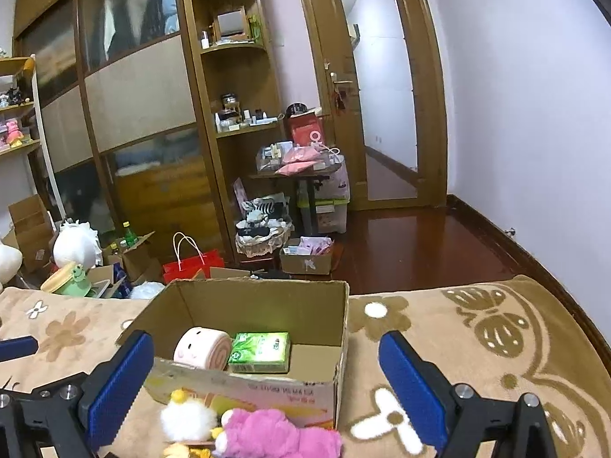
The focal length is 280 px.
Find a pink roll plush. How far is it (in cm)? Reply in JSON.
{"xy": [202, 347], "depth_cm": 32.6}
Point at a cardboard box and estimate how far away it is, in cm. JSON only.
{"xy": [326, 401], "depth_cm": 20.2}
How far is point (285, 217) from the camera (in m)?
1.483
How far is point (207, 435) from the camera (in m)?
0.237
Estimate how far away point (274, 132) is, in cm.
139.3
